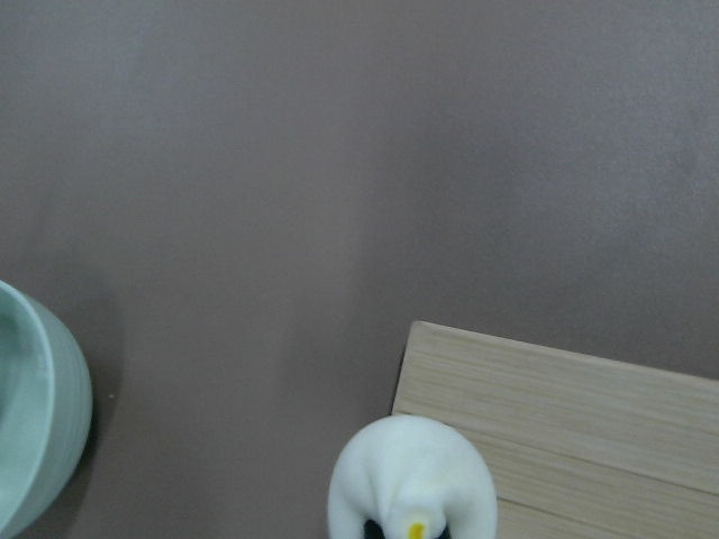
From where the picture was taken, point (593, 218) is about 10 in away.
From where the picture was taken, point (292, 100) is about 12 in away.
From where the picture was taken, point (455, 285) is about 10 in away.
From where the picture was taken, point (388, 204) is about 11 in away.
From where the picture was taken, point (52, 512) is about 11 in away.
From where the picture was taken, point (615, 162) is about 10 in away.
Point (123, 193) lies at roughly 13 in from the camera.
